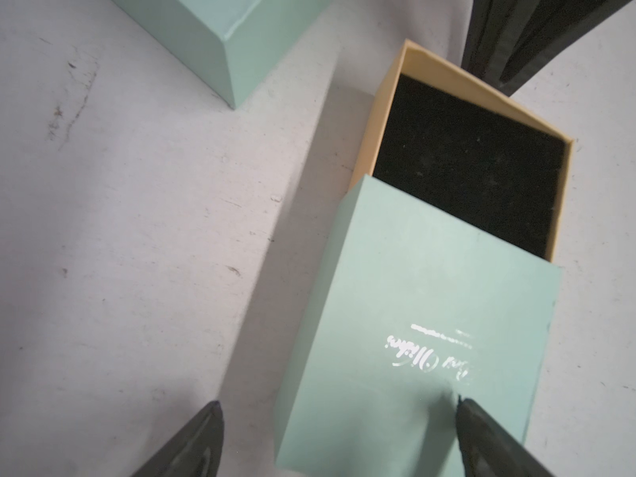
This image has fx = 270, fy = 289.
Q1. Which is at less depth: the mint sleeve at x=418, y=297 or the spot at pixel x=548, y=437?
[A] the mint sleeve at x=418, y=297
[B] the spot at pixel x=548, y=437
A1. A

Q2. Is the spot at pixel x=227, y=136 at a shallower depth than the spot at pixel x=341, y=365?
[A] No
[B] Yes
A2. A

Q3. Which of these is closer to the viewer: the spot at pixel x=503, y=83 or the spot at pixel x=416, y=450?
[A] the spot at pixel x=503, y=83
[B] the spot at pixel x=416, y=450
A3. B

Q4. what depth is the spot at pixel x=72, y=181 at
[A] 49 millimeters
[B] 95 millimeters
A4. B

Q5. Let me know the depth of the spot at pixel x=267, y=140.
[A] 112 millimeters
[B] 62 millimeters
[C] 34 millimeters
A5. A

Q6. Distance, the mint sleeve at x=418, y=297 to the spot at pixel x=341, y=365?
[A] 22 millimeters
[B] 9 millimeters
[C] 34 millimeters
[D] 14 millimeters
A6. C

